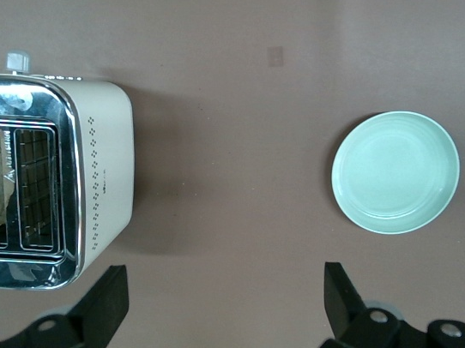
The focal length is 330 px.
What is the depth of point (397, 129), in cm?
51.7
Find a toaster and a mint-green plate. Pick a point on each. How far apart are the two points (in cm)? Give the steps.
Toaster: pixel (52, 174), depth ~ 36.4 cm
Mint-green plate: pixel (395, 168), depth ~ 53.2 cm
Difference in the image plane ~ 45.2 cm
Depth difference = 53.2 - 36.4 = 16.8 cm
Total distance = sqrt(difference in the image plane**2 + depth difference**2) = sqrt(45.2**2 + 16.8**2) = 48.2 cm
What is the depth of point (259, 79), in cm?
52.0
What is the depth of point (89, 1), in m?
0.503
